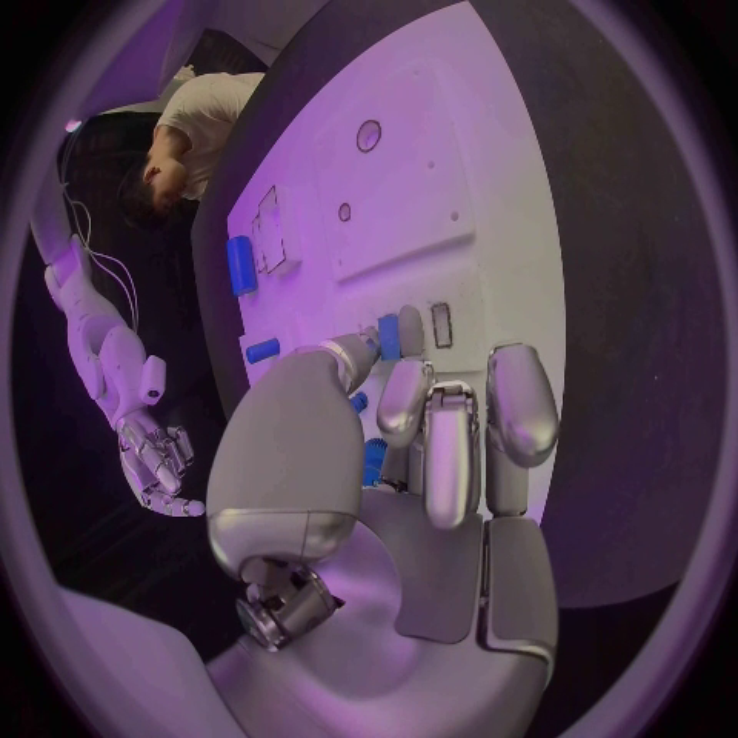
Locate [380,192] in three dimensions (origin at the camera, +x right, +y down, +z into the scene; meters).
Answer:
(0.007, -0.102, 0.133)

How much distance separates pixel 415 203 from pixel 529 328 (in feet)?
0.319

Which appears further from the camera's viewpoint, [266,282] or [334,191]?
[266,282]

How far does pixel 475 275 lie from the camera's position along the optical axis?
0.384 ft

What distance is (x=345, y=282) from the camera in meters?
0.176

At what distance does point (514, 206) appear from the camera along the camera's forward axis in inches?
3.77

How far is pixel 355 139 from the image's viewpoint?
0.133m

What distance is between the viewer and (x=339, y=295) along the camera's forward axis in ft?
0.600

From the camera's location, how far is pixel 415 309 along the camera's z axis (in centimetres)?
14.0

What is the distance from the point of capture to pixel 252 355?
0.207m

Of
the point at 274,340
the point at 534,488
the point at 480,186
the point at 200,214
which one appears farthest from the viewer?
the point at 200,214

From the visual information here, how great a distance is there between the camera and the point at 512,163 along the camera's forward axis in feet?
0.288

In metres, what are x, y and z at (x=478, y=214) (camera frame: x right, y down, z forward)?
(0.067, -0.077, 0.108)

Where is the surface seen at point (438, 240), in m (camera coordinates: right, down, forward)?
(0.043, -0.066, 0.121)

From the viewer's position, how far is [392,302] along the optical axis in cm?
15.1

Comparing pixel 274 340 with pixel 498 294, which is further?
pixel 274 340

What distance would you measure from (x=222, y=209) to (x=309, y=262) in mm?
289

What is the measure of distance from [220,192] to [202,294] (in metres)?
0.250

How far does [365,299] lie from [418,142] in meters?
0.102

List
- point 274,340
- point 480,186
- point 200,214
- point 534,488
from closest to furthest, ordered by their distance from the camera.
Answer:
point 480,186 < point 534,488 < point 274,340 < point 200,214

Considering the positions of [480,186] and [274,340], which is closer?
[480,186]

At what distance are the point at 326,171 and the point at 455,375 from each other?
174mm

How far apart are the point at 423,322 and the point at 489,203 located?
7.7 centimetres
